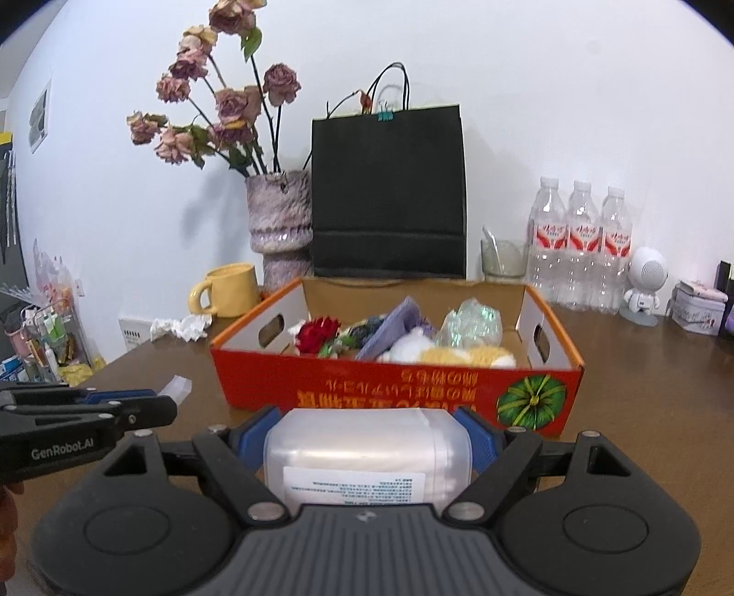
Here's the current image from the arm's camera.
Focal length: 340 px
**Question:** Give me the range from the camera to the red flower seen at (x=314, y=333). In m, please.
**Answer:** Its depth is about 0.332 metres.

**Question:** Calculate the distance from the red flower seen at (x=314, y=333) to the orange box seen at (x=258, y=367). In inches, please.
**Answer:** It's about 2.7 inches.

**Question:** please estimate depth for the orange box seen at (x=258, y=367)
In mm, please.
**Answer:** Approximately 287 millimetres.

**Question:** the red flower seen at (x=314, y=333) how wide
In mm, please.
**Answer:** Approximately 45 millimetres.

